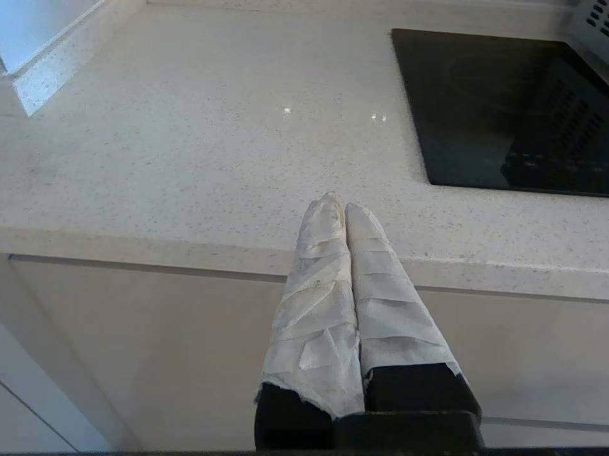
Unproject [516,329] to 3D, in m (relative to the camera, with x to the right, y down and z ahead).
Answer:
(0.216, 0.104, 0.420)

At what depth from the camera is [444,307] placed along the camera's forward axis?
40.1 centimetres

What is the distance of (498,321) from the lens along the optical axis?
0.411m

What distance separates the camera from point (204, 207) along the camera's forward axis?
378mm

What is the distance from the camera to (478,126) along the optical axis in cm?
49.3

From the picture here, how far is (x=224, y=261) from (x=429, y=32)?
543 millimetres

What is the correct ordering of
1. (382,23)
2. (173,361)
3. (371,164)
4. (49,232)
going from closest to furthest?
(49,232) < (371,164) < (173,361) < (382,23)

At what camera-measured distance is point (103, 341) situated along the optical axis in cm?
49.0

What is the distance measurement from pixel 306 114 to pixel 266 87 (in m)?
0.078

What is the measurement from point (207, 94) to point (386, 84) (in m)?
0.232

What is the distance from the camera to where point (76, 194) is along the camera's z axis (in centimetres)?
38.1

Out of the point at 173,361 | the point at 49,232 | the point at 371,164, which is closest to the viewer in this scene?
the point at 49,232

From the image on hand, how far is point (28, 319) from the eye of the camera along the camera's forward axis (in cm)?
46.1

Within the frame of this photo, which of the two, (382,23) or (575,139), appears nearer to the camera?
(575,139)

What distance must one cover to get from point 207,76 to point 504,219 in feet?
1.308

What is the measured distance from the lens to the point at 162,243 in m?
0.355

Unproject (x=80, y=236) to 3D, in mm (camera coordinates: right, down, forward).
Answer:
(-193, 7, 354)

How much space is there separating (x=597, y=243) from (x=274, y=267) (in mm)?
293

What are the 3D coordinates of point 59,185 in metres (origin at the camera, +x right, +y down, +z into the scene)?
(-0.231, -0.040, 0.388)

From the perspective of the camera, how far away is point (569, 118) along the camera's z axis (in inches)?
20.32

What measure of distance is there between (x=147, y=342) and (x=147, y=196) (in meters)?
0.200

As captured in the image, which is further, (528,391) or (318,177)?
(528,391)

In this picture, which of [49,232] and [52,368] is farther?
[52,368]
